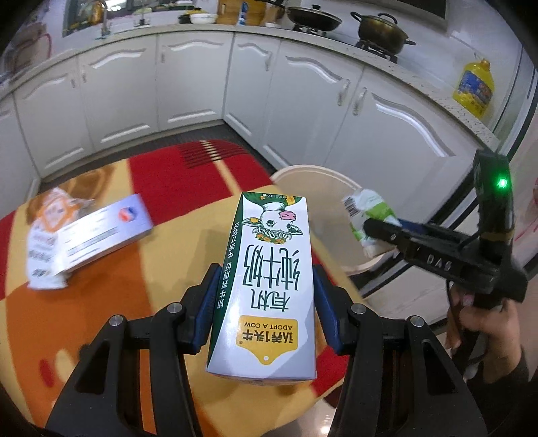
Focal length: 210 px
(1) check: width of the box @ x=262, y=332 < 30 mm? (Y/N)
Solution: N
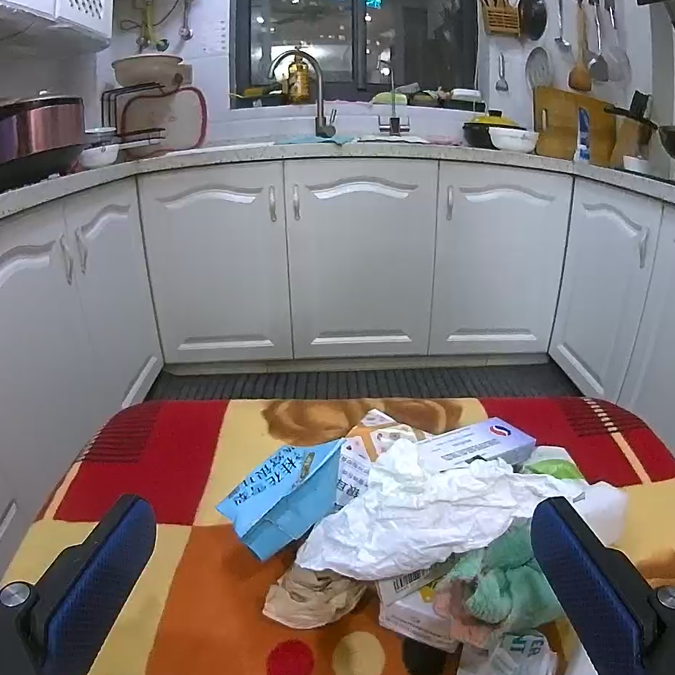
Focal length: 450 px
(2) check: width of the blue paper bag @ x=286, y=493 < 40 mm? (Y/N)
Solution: N
